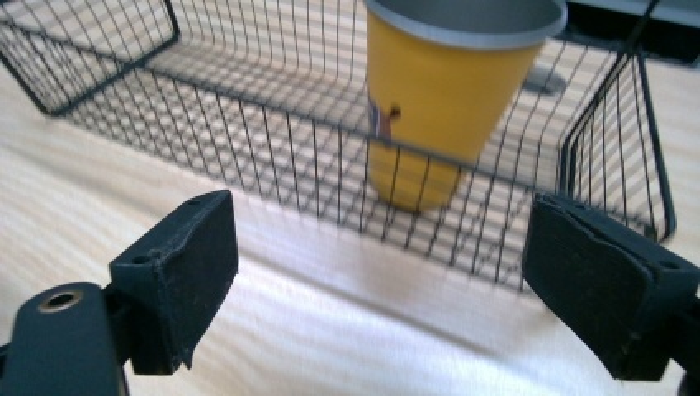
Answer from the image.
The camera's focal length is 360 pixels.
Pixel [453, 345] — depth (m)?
0.17 m
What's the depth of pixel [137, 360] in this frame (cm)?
7 cm
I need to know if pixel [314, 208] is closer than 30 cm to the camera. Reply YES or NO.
YES
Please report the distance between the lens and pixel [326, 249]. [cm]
20 cm
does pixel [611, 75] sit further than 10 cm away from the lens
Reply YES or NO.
YES
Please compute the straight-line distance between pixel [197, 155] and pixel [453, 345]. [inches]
8 in
